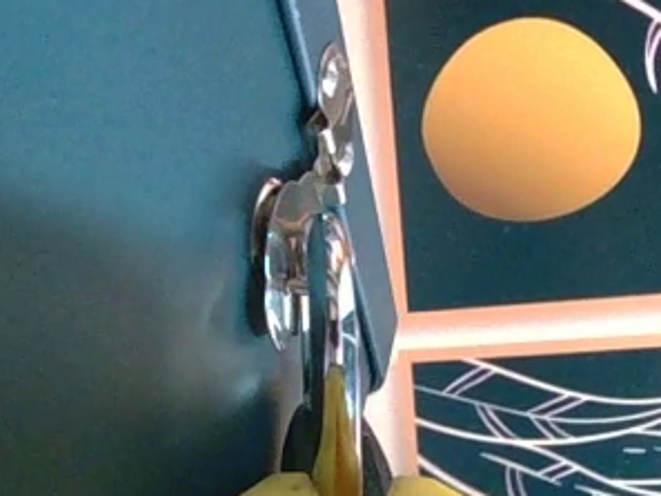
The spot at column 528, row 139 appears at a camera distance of 0.741 metres.
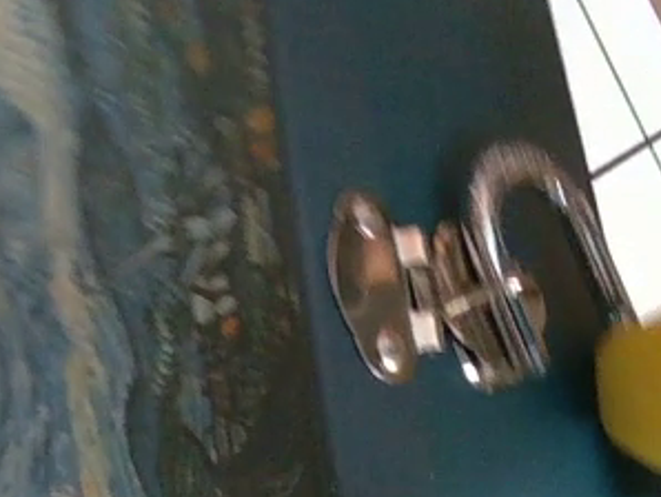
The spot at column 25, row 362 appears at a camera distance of 0.144 metres.
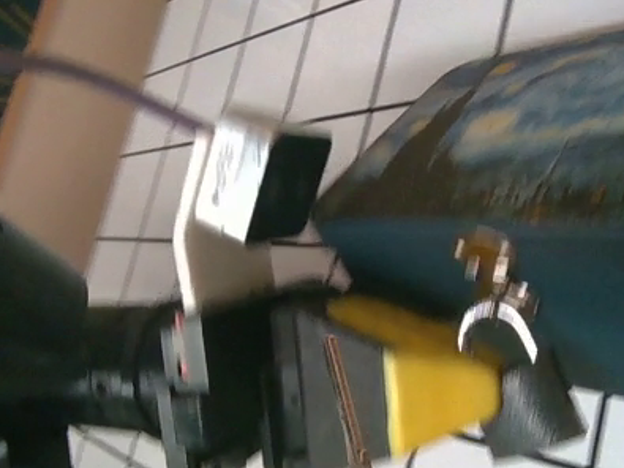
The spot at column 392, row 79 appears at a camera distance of 0.442 metres.
